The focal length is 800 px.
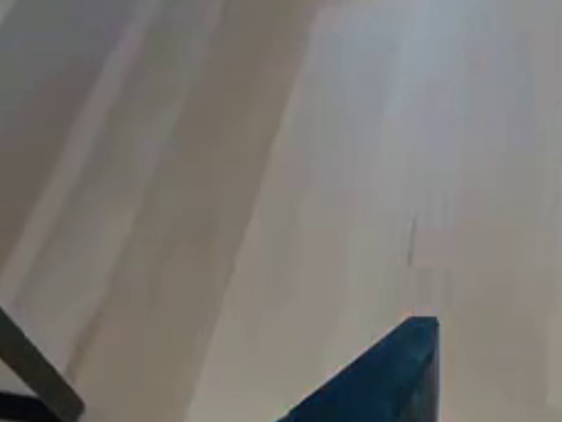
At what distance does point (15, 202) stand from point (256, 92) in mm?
119

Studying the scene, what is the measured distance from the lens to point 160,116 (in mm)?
405

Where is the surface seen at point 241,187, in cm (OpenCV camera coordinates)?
(-1.6, -1.1, 37.9)

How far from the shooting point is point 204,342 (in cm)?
34.0

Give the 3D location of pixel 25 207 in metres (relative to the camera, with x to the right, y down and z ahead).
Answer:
(-0.109, -0.002, 0.383)

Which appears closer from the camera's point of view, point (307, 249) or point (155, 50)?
point (307, 249)

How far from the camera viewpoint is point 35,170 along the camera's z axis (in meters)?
0.393

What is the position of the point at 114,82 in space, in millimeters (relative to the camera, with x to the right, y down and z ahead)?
(-79, -64, 420)

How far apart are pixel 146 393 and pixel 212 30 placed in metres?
0.196

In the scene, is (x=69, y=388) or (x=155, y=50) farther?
(x=155, y=50)

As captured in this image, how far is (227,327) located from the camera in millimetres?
343

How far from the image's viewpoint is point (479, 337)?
12.95 inches

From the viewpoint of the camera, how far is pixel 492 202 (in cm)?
36.4

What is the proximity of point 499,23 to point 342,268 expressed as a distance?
174 mm

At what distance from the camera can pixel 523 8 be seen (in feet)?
1.408

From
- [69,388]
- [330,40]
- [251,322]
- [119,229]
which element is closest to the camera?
[69,388]

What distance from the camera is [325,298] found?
346 millimetres

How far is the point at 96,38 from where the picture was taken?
0.435m

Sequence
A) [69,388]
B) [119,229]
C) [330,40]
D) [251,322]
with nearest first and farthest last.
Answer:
1. [69,388]
2. [251,322]
3. [119,229]
4. [330,40]

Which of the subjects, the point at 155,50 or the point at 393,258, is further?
the point at 155,50

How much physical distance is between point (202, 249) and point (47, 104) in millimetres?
113

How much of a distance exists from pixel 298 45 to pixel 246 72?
0.103ft

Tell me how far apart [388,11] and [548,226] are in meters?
0.156
